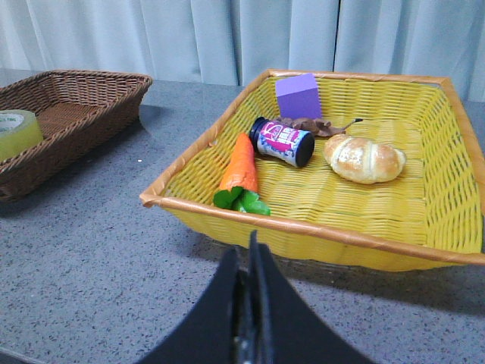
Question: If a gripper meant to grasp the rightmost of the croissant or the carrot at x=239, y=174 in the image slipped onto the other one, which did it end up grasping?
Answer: the carrot

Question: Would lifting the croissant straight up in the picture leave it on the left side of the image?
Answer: no

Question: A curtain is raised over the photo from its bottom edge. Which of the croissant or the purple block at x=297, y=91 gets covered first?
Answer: the croissant

